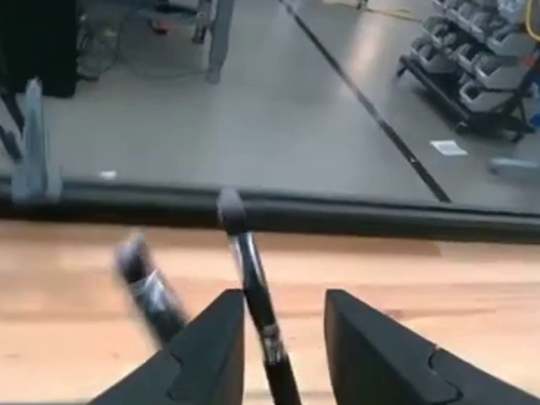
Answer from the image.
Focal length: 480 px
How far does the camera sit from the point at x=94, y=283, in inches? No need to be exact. about 9 in
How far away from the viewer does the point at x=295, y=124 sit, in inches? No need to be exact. about 100 in
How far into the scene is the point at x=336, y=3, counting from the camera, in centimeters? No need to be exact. about 488 cm
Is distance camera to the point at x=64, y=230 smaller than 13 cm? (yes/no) no
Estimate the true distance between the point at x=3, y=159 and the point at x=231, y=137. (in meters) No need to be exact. about 0.98 m
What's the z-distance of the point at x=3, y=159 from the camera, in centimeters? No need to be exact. about 171 cm
